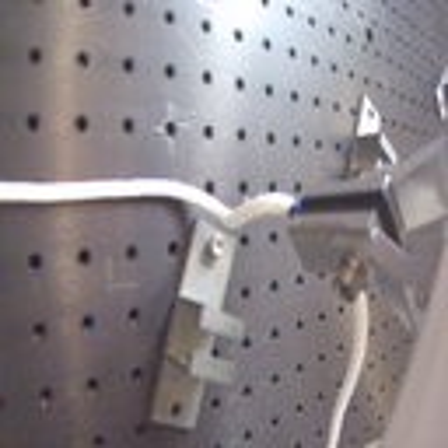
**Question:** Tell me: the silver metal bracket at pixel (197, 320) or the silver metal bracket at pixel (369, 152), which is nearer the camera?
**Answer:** The silver metal bracket at pixel (197, 320)

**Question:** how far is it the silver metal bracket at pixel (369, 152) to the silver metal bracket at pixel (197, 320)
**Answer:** 183 millimetres

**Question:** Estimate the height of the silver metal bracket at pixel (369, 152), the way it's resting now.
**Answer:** 29 millimetres

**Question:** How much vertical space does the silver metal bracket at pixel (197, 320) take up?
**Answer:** 28 millimetres

